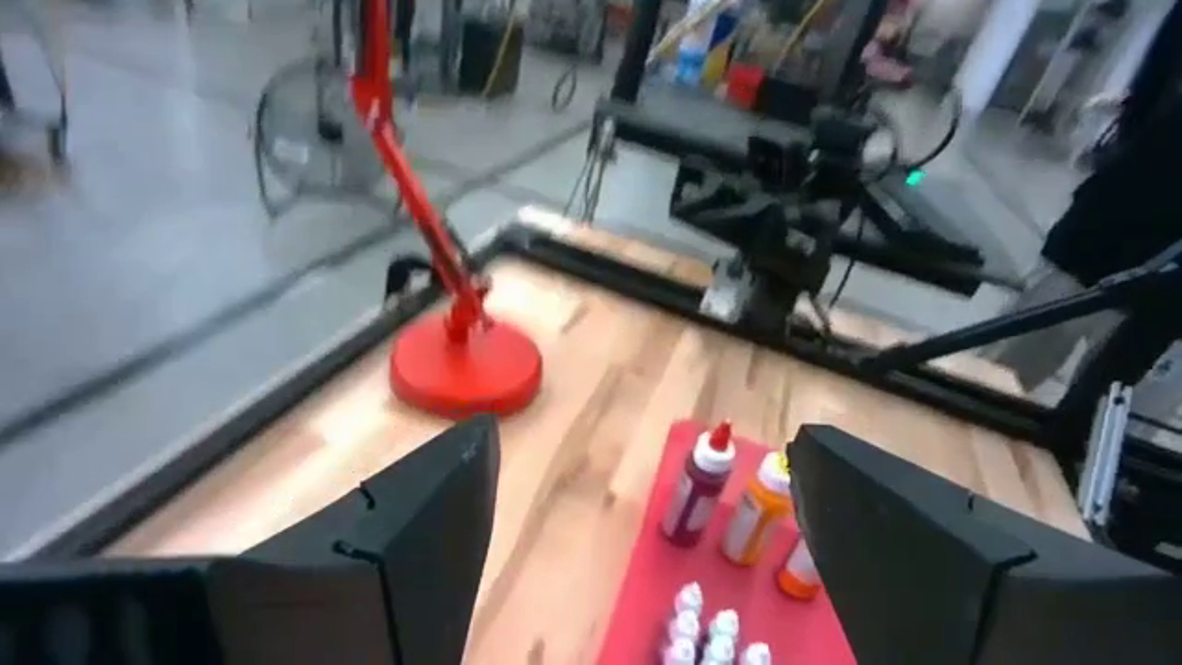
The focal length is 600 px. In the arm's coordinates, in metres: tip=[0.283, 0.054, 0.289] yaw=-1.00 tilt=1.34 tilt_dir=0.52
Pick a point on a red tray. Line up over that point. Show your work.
Red tray: at (795, 625)
Where the gripper would land: below the image
Error right in the image ≈ 0.212 m
Error up in the image ≈ 0.182 m
Image right, in the arm's axes = (cos(yaw), sin(yaw)) = (cos(-1.00), sin(-1.00)) = (0.540, -0.841)
Image up, in the arm's axes = (-sin(yaw), cos(yaw)) = (0.841, 0.540)
Move = error right × image right + error up × image up = 0.212 × (0.540, -0.841) + 0.182 × (0.841, 0.540) = (0.268, -0.080) m
New position = tip + move = (0.283, 0.054) + (0.268, -0.080) = (0.551, -0.026) m
Length of the move = √(0.268² + (-0.080)²) = 0.280 m
Lined up before moving (within 0.02 m)? 0.280 ≥ 0.02, so no
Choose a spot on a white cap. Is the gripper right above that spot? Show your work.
White cap: at (772, 473)
Where the gripper would land: below the image
Error right in the image ≈ 0.177 m
Error up in the image ≈ 0.249 m
Image right, in the arm's axes = (cos(yaw), sin(yaw)) = (cos(-1.00), sin(-1.00)) = (0.540, -0.841)
Image up, in the arm's axes = (-sin(yaw), cos(yaw)) = (0.841, 0.540)
Move = error right × image right + error up × image up = 0.177 × (0.540, -0.841) + 0.249 × (0.841, 0.540) = (0.305, -0.014) m
New position = tip + move = (0.283, 0.054) + (0.305, -0.014) = (0.588, 0.040) m
Length of the move = √(0.305² + (-0.014)²) = 0.305 m
Lined up (within 0.02 m)? 0.305 ≥ 0.02, so no
